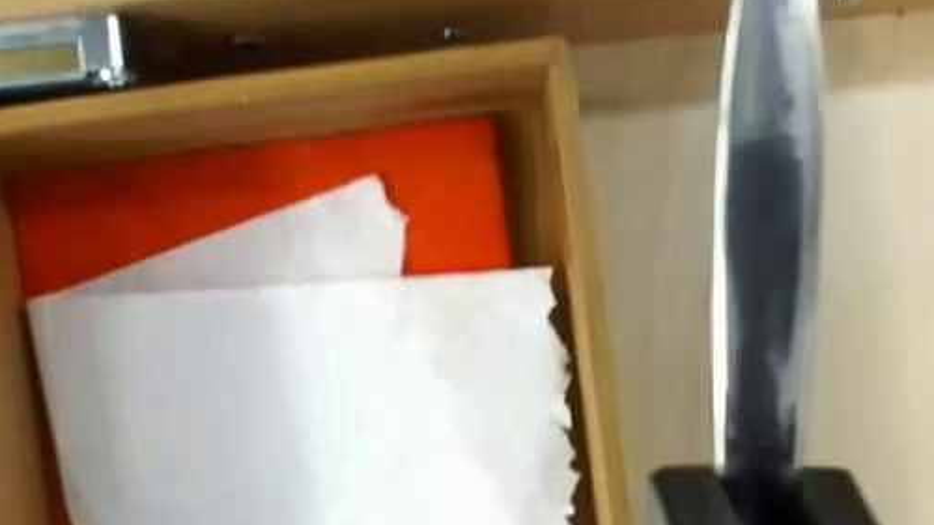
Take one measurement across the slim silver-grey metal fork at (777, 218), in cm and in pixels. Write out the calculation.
Actual size: about 1.2 cm
Endpoints: (714, 216), (818, 220)
Size in pixels = sqrt((818 - 714)^2 + (220 - 216)^2) = 104 px
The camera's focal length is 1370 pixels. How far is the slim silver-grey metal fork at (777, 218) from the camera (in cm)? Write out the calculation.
Depth = focal length * actual size / size in pixels = 1370 * 1.2 / 104 = 15.8 cm
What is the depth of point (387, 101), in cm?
33.9
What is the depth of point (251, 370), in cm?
35.5
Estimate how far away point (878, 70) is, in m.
0.378
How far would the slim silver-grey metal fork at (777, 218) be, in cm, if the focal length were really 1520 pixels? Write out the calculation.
Depth = focal length * actual size / size in pixels = 1520 * 1.2 / 104 = 17.5 cm
